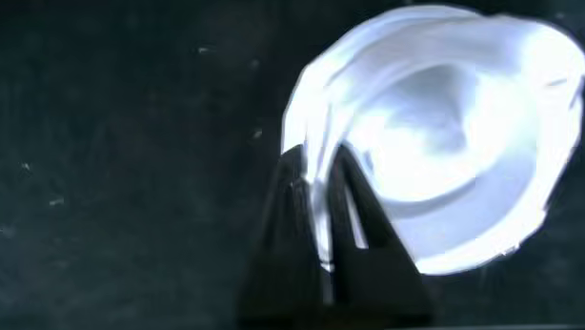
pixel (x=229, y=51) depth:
10 cm
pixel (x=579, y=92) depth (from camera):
11 cm
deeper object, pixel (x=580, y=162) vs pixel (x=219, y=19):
pixel (x=580, y=162)
